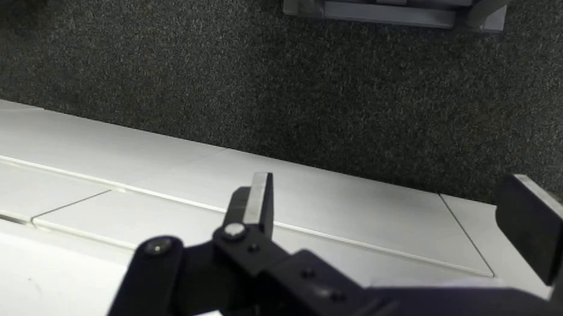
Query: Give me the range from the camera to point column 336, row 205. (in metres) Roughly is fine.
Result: 0.89
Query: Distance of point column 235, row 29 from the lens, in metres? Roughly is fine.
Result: 1.38
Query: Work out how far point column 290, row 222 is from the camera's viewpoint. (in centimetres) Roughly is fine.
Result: 72
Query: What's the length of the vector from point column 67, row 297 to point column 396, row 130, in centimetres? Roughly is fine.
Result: 103
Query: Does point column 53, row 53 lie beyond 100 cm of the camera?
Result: yep
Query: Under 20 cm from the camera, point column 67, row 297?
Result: nope
